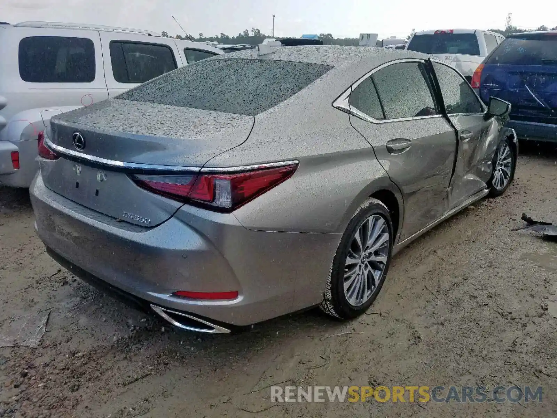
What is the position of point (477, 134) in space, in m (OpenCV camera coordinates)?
(1.68, -0.63, 4.00)

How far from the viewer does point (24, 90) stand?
4.28 m

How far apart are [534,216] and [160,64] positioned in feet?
14.4

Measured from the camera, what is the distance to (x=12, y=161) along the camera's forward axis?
13.7ft

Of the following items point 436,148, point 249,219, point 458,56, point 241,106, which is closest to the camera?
point 249,219

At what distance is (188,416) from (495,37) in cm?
1162

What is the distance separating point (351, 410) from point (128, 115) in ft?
5.94

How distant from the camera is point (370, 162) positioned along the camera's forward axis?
8.61 ft

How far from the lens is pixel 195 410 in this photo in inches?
85.0

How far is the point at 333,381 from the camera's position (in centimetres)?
235

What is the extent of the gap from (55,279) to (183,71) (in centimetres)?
171

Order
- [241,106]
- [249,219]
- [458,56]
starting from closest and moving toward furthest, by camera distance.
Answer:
[249,219], [241,106], [458,56]

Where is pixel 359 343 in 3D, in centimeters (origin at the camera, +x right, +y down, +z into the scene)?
(46, 75, 264)

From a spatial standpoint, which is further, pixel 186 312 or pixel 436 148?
pixel 436 148

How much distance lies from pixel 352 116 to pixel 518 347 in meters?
1.57

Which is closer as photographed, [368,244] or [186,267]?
[186,267]

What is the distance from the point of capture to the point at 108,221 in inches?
86.4

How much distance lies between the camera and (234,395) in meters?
2.26

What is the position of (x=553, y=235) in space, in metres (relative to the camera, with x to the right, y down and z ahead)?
(2.35, 0.23, 4.03)

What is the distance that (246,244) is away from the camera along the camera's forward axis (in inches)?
79.9

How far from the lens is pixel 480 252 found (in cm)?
382

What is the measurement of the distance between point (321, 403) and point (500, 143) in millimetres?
3740
